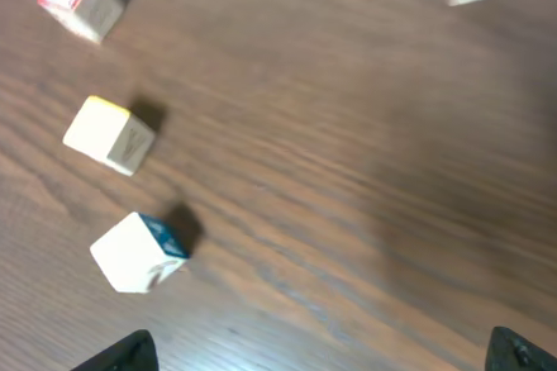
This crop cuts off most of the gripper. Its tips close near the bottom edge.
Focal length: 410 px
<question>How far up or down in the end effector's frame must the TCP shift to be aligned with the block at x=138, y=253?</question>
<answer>down 1.3 inches</answer>
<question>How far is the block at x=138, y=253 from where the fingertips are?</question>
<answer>5.7 inches</answer>
